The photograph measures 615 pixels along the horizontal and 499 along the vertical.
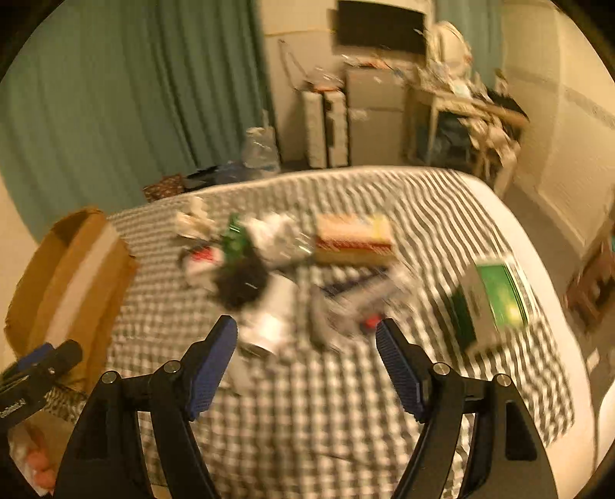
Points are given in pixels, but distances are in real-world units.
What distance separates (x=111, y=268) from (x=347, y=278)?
0.38 meters

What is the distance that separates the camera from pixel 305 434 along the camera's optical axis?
203 millimetres

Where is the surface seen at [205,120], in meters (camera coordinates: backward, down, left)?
(-1.685, -1.196, 0.897)

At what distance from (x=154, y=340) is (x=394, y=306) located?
0.35 m

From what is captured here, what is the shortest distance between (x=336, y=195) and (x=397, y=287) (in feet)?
0.68

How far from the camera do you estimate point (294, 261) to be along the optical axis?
363mm

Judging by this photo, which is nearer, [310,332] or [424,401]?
[424,401]

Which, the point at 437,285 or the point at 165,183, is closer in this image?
the point at 437,285

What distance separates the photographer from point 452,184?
17.54 inches

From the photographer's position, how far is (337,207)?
0.40m

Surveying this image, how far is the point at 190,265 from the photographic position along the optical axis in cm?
33.5

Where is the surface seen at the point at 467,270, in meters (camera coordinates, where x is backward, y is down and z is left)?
(-0.243, 0.017, -0.197)

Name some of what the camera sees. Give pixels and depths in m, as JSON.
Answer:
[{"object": "white cylinder", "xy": [268, 318], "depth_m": 0.273}]

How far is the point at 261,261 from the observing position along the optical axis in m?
0.33

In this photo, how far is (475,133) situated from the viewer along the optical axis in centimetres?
104.1

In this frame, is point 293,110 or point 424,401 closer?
point 424,401

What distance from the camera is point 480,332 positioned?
0.20 meters

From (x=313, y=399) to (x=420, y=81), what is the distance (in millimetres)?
2020
